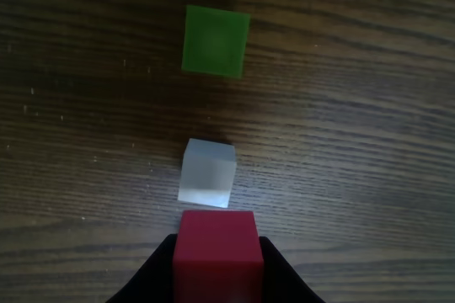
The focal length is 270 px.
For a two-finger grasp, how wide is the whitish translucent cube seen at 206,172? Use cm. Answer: Approx. 2.7 cm.
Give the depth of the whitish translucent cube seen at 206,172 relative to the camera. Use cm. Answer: Approx. 13.9 cm.
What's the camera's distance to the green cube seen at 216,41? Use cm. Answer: Approx. 11.4 cm.
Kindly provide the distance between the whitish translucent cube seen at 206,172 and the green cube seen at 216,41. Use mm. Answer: Approx. 62 mm.
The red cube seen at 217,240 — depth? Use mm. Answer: Approx. 83 mm.
